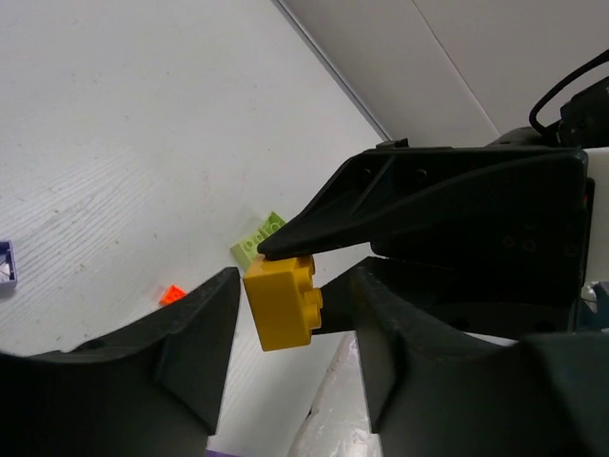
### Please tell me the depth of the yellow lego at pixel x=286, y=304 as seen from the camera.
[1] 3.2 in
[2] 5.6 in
[2]

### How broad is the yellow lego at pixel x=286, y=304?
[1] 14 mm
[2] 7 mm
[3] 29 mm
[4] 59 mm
[3]

